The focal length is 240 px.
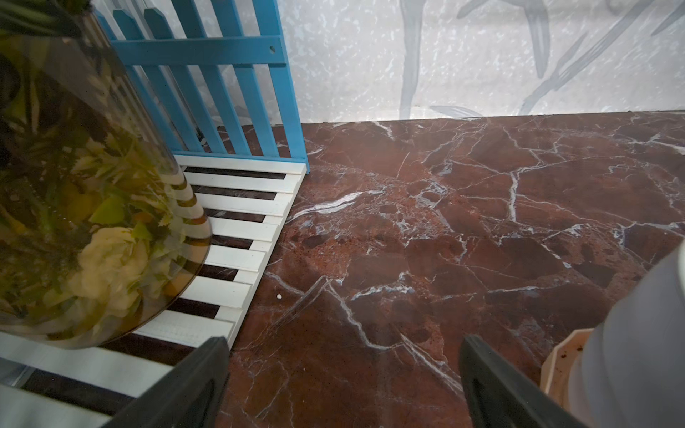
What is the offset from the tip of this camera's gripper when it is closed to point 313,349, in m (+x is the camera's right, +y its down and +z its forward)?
(-0.021, 0.047, 0.088)

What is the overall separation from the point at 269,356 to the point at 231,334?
1.28 inches

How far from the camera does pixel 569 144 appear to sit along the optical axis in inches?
12.88

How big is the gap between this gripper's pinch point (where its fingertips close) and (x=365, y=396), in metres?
0.10

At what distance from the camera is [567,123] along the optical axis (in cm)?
36.1

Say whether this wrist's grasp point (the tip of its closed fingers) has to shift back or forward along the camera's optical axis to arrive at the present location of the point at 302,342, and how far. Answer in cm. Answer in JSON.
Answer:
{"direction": "forward", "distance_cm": 9.2}

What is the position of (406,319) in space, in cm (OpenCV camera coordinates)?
(5.3, 8.0, 19.3)

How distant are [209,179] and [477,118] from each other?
0.41 meters

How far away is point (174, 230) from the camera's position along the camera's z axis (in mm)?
192

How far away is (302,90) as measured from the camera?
1.334 feet

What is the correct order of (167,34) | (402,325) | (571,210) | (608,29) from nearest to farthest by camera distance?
(402,325) → (167,34) → (571,210) → (608,29)

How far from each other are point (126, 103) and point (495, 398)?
9.29 inches

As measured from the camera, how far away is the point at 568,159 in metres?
0.31

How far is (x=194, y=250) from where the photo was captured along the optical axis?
0.21 m

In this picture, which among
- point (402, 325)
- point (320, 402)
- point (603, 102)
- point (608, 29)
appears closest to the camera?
point (320, 402)

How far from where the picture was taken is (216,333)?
0.18 meters

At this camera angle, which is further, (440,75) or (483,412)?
(440,75)

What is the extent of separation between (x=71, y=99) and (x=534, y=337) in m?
0.32

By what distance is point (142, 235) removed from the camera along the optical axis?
6.56 inches

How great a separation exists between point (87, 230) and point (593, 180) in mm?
470

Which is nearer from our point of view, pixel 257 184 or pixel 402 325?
pixel 402 325

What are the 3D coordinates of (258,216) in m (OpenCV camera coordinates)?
(-0.087, 0.003, 0.256)

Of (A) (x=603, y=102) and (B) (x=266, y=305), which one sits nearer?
(B) (x=266, y=305)

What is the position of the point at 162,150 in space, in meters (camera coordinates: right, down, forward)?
(-0.137, -0.045, 0.184)

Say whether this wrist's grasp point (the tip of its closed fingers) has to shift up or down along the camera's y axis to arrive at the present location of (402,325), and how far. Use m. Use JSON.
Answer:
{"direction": "down", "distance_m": 0.033}

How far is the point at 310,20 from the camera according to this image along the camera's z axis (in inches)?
13.50

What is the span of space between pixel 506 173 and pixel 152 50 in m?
0.41
